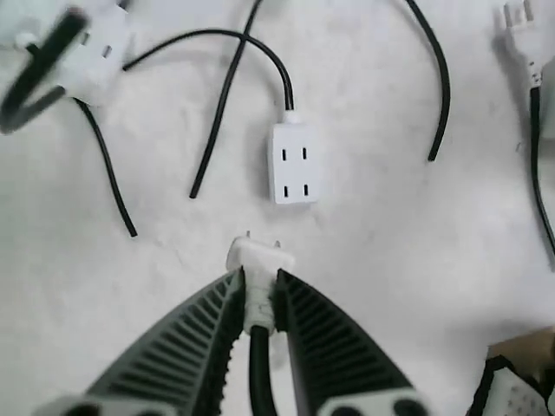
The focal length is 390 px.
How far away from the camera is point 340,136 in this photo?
0.252 m

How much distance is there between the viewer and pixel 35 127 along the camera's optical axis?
24.8cm

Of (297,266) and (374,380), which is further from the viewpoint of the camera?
(297,266)

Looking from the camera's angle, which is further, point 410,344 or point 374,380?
point 410,344

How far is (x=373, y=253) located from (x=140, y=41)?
0.659 feet

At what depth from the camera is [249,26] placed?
23.7 centimetres

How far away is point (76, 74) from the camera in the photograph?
23.3 centimetres

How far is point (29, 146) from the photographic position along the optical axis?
24.9 cm

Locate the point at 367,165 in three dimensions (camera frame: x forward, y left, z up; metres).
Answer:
(0.255, -0.058, 0.028)

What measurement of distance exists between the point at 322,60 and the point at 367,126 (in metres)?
0.050

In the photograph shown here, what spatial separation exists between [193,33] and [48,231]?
0.158m

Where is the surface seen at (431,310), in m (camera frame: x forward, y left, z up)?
(0.271, -0.105, -0.070)

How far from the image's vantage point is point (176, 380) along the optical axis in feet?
0.270

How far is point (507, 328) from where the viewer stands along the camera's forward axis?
274 mm

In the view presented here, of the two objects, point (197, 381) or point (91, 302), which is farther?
point (91, 302)

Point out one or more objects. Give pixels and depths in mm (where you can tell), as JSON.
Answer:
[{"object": "blurred block", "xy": [98, 48], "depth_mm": 236}, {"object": "held plug", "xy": [253, 256]}]

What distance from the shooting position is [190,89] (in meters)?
0.246

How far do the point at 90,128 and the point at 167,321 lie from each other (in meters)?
0.193
